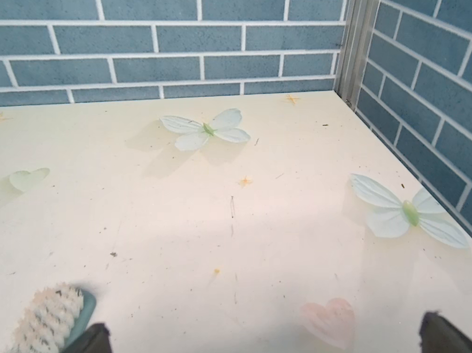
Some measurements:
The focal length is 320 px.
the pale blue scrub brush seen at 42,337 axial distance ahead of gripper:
61 millimetres
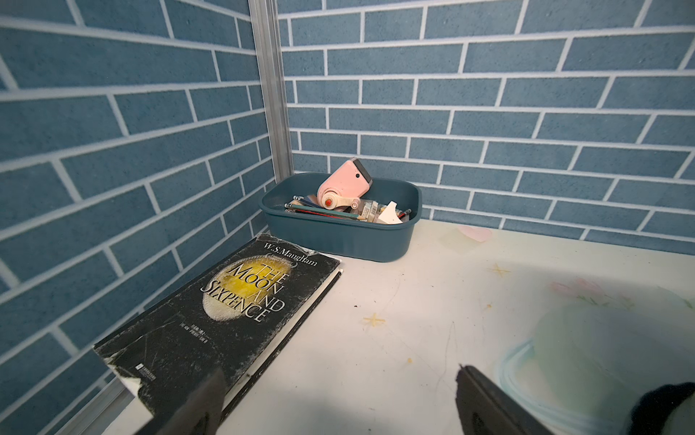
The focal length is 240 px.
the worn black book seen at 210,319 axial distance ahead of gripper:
123 millimetres
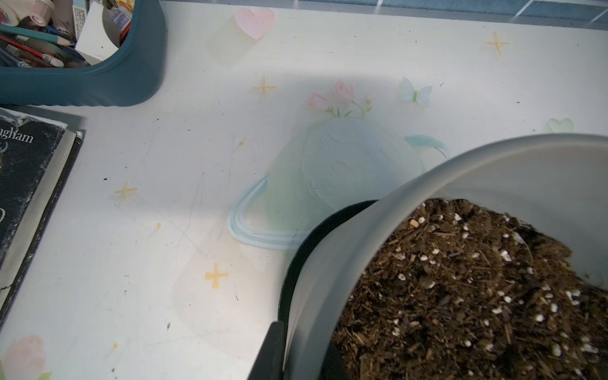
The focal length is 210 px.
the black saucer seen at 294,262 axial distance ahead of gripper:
112 millimetres
